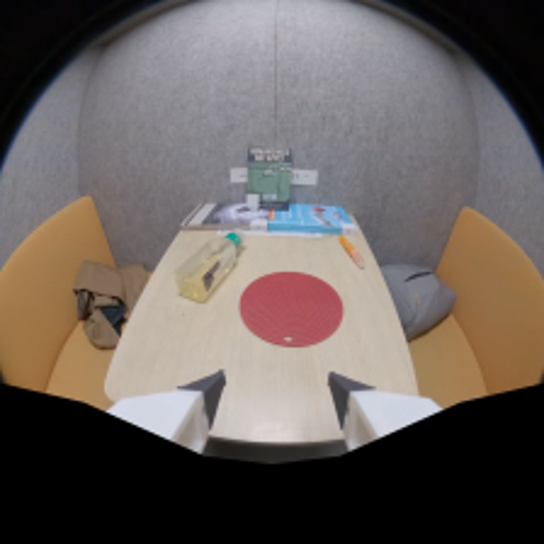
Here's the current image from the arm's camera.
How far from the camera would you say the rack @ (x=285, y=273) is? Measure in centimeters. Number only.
Rack not found.
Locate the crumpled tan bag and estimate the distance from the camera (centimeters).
(x=103, y=299), 60 cm
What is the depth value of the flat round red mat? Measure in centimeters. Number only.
35
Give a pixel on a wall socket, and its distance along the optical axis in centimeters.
(x=304, y=176), 65 cm
